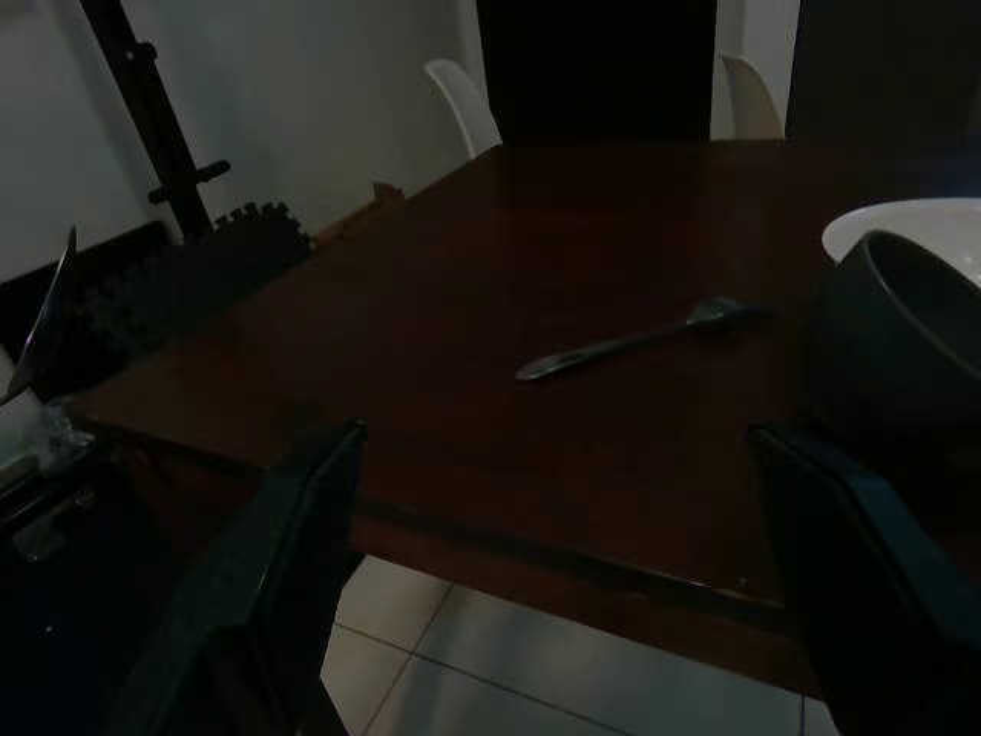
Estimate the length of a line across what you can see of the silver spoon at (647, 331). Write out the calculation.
Actual size ≈ 14.0 cm
Opposite edges: (520, 369), (743, 303)
Apparent size = √((743 − 520)² + (369 − 303)²) = 233 px
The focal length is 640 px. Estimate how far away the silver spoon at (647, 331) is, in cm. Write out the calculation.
Distance = focal length × actual size ÷ apparent size = 640 × 14.0 ÷ 233 = 38.5 cm
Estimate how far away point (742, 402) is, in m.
0.31
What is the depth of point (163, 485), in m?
0.41
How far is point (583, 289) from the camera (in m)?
0.45
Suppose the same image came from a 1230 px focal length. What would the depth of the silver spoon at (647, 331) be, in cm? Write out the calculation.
Distance = focal length × actual size ÷ apparent size = 1230 × 14.0 ÷ 233 = 73.9 cm
